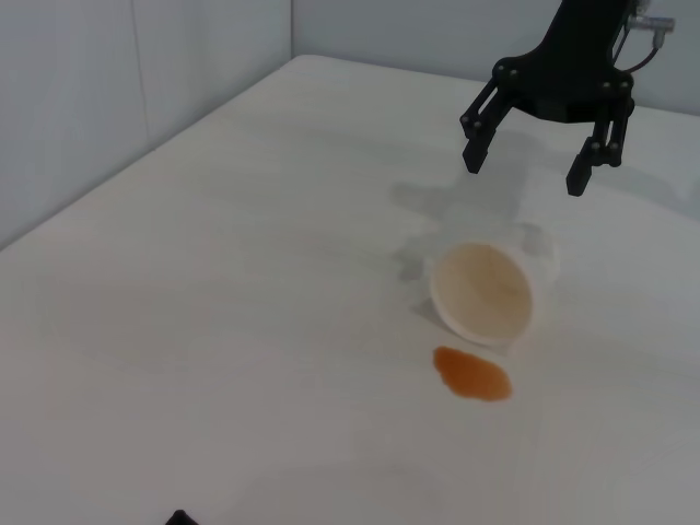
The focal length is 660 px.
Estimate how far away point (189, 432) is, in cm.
36.1
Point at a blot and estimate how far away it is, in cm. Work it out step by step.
Position in the image: (470, 376)
Edge pixels: (434, 364), (511, 391)
Apparent size = sqrt((511 - 434)^2 + (391 - 364)^2) = 82 px
Physical size: about 4.9 cm
Distance = focal length * physical size / apparent size = 660 * 4.9 / 82 = 39.4 cm
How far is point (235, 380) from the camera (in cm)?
39.7
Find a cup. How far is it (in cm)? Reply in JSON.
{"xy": [492, 281], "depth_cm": 43.4}
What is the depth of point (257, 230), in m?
0.541
